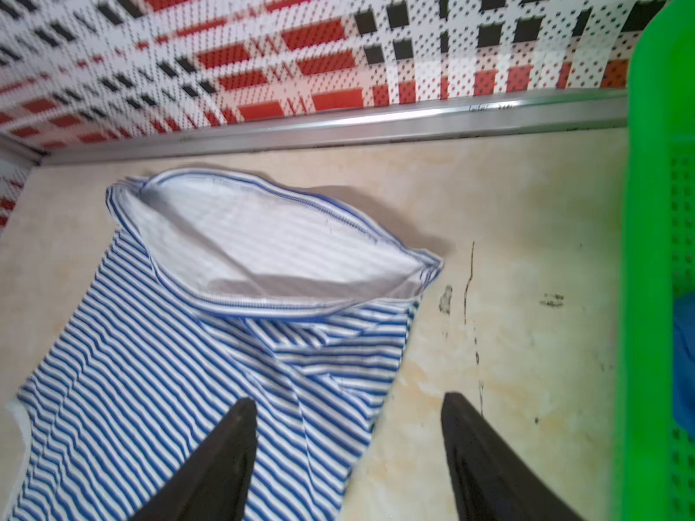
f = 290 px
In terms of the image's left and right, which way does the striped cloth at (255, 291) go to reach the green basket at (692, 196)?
Right.

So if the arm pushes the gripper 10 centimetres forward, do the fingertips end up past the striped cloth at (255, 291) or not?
No.

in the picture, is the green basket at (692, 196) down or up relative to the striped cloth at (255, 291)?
Up.

